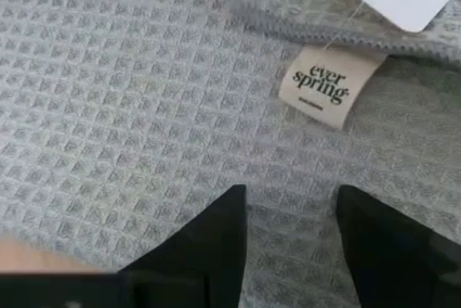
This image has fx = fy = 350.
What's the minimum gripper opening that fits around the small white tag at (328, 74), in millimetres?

Looks like 22 millimetres.

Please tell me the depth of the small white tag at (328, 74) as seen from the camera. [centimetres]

It's about 10.8 centimetres away.

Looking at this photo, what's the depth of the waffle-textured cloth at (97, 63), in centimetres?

Depth: 12.8 centimetres.

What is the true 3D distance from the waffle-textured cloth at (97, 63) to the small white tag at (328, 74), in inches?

About 3.3 inches, straight-line.

